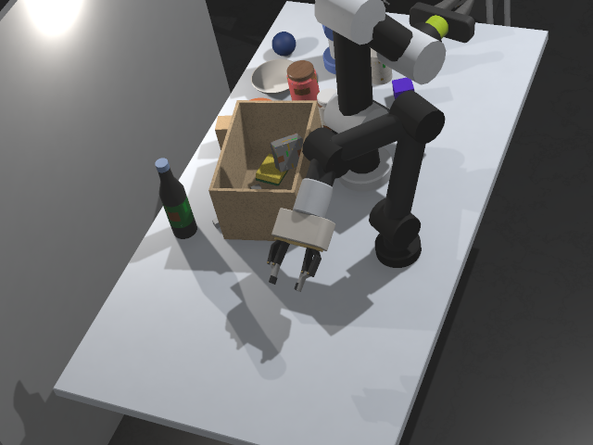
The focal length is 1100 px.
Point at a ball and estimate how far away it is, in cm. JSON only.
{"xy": [283, 44], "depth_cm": 297.2}
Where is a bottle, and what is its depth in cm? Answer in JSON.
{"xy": [175, 202], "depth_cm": 253.2}
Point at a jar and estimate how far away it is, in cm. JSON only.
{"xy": [302, 81], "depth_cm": 275.2}
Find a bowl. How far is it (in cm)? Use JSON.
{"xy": [271, 77], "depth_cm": 296.5}
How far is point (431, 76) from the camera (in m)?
2.429
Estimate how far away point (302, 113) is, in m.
2.653
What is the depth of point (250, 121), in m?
2.707
